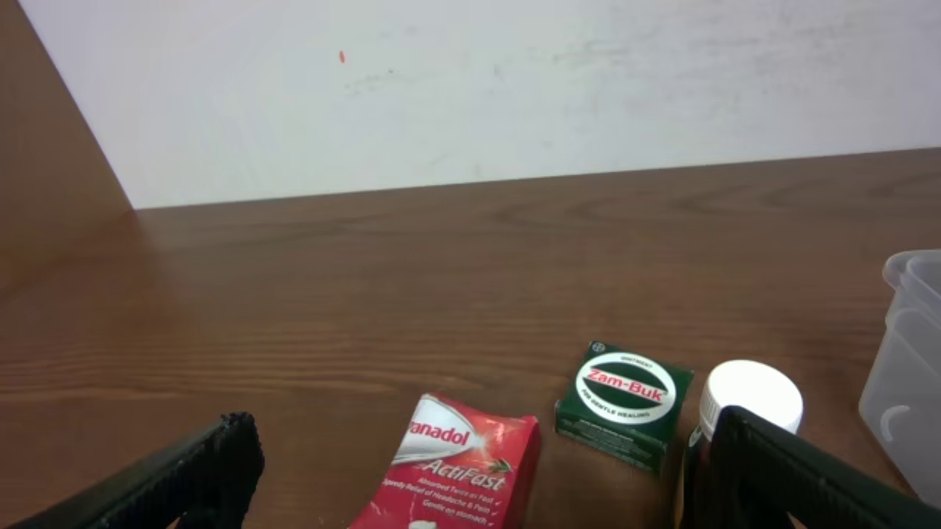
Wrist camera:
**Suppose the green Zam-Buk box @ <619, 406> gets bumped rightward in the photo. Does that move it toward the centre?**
No

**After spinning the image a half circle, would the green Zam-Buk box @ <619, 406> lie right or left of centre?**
Left

